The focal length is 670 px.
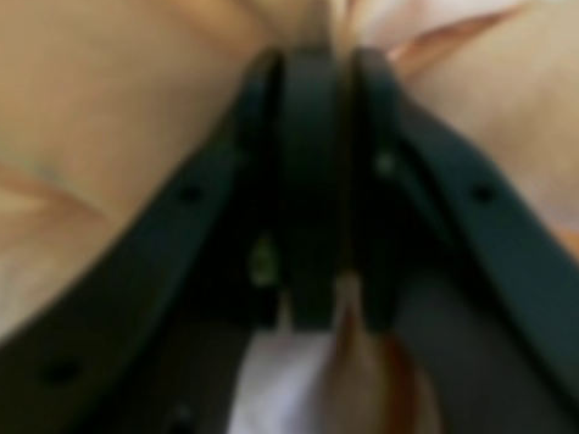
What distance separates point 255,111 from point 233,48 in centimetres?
3.3

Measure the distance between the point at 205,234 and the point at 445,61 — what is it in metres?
0.07

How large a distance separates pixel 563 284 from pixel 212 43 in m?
0.08

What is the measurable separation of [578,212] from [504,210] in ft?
0.16

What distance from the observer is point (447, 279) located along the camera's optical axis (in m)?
0.08

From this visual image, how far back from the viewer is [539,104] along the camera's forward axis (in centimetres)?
12.0

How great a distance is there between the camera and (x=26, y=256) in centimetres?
14.4

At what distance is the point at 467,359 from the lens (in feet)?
0.26

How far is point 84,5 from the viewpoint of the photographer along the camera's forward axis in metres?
0.13

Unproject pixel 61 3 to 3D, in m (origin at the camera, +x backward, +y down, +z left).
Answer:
(-0.128, -0.041, 0.044)

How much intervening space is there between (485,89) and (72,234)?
0.09 meters

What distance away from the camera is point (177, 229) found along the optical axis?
0.08 meters

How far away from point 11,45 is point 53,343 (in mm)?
87

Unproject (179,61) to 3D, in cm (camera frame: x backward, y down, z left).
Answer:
(-12.9, -3.0, 2.1)

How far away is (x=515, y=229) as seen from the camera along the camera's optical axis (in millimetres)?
76

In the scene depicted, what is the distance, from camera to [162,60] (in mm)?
129

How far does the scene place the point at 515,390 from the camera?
0.217 feet

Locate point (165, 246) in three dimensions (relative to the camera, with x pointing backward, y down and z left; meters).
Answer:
(-0.077, 0.003, 0.014)
